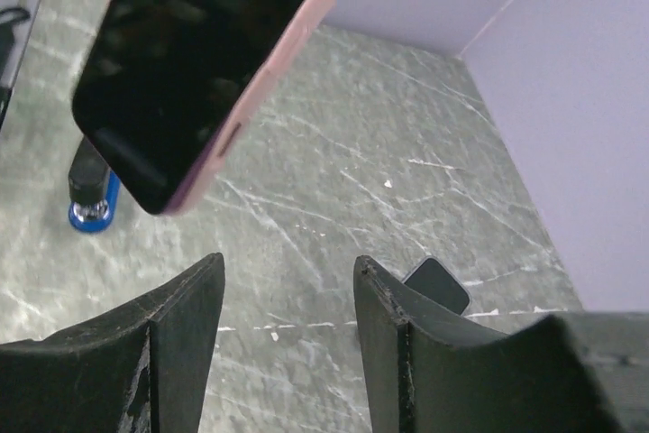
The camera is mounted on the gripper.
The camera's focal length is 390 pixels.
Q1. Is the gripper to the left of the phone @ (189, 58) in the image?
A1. No

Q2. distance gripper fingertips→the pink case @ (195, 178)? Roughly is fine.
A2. 50 millimetres

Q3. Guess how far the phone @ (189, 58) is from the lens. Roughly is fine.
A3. 139 millimetres

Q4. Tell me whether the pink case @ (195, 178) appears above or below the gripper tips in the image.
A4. Above

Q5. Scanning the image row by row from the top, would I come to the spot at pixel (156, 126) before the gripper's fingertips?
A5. Yes

